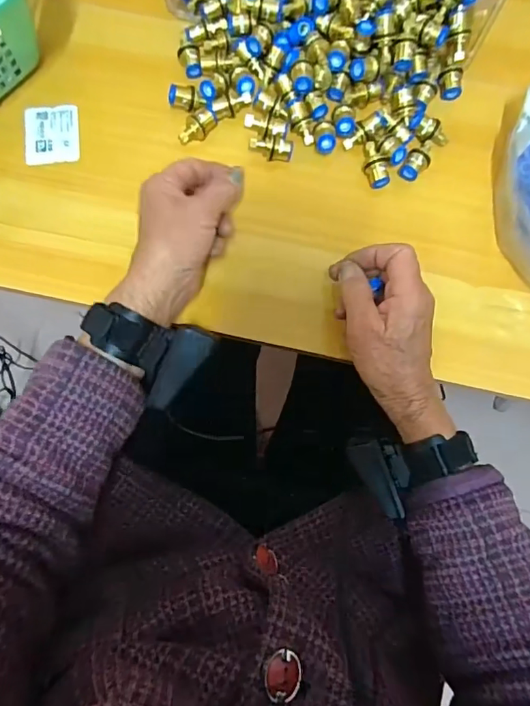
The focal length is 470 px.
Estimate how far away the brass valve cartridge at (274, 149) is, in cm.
43.2
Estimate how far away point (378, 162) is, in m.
0.42
